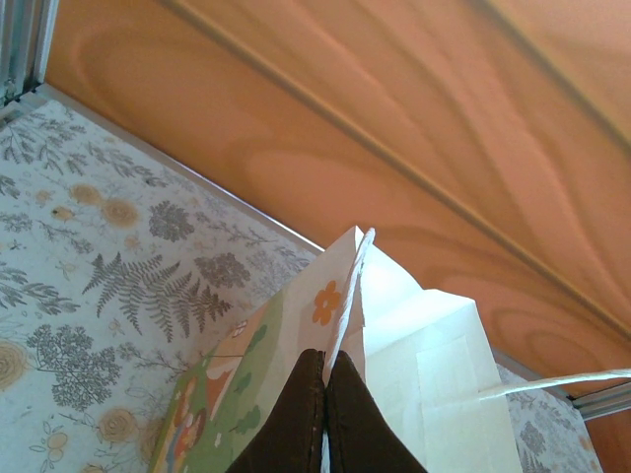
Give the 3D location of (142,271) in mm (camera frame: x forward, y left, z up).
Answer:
(419, 190, -39)

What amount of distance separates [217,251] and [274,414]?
0.45m

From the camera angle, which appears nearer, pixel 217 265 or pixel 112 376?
pixel 112 376

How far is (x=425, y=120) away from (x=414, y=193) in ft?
0.38

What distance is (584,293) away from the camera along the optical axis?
0.66 metres

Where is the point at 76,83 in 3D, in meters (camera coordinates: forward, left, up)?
(0.510, 0.322, 0.205)

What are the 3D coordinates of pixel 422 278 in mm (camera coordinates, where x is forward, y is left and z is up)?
(683, -189, -76)

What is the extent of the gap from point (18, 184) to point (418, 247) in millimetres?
541

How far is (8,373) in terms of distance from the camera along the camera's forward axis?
302 millimetres

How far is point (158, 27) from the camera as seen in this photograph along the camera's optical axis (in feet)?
1.49

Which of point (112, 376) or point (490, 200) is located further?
point (490, 200)

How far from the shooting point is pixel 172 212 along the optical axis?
488 millimetres

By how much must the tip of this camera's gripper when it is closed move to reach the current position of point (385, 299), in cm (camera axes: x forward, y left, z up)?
(13.1, -3.9, -0.4)

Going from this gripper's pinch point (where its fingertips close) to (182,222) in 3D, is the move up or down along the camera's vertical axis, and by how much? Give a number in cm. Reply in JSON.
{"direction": "up", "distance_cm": 5.0}

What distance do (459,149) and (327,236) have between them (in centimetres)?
24.6

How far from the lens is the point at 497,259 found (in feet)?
2.09

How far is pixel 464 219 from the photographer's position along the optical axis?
58.9 centimetres

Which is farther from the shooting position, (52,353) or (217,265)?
(217,265)

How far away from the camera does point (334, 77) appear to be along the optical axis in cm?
47.1

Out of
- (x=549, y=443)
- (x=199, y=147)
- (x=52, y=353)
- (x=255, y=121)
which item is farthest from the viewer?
(x=549, y=443)

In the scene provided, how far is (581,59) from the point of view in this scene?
1.393ft

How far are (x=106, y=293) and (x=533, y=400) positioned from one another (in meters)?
0.76

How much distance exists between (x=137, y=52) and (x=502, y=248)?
59.8 centimetres

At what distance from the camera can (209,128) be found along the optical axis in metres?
0.53

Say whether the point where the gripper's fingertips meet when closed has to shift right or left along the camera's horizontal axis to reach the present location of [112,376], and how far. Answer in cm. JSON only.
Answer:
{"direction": "left", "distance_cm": 18.5}

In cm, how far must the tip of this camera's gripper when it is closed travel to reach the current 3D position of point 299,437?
3.9

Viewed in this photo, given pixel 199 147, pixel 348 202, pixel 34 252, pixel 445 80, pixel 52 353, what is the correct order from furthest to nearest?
pixel 348 202
pixel 199 147
pixel 445 80
pixel 34 252
pixel 52 353
